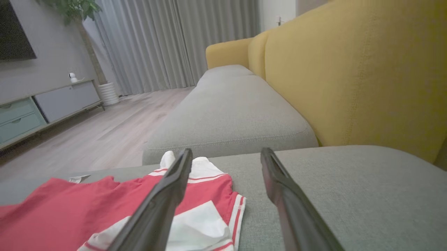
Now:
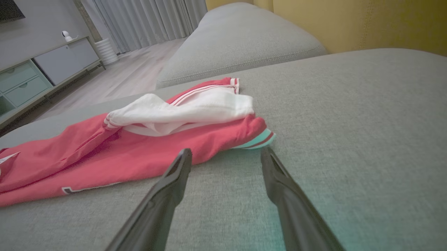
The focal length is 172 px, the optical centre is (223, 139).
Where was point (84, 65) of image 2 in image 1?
[84, 105]
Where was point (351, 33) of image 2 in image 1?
[337, 121]
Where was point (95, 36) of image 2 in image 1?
[100, 79]
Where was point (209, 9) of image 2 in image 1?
[209, 67]
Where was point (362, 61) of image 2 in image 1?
[350, 174]
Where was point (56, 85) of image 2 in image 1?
[50, 122]
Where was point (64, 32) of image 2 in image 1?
[71, 73]
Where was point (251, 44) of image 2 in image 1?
[241, 120]
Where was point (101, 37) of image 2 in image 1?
[106, 81]
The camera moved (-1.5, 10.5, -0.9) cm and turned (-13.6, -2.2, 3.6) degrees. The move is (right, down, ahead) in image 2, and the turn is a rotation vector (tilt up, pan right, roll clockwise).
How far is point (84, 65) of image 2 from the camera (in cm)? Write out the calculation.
Same point in image 1: (84, 105)
Lens distortion: small
Corrected for the turn = (84, 105) rotated by (13.6, 2.2, -3.6) degrees = (82, 71)
Parallax in y = 71 − 65 = 6 px, too small to triangulate
Depth ≈ 224.5 cm
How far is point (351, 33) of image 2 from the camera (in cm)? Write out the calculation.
Same point in image 1: (337, 121)
Lens distortion: too large to triangulate
Depth ≈ 43.9 cm
